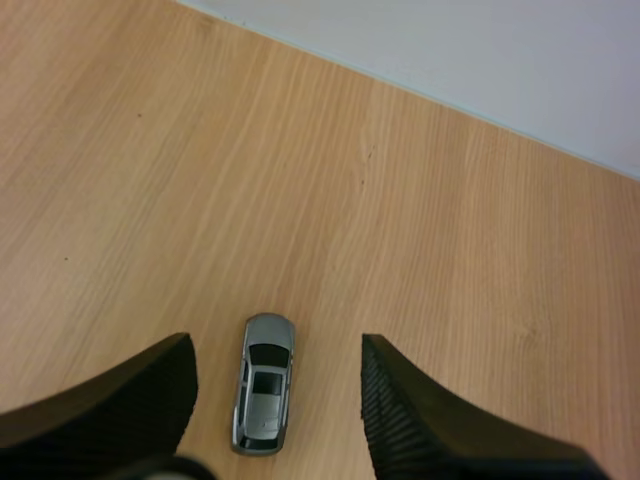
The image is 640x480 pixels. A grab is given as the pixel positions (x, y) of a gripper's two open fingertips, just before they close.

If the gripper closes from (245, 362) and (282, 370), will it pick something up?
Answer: No

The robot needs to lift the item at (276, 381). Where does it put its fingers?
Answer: [[214, 376], [307, 385]]

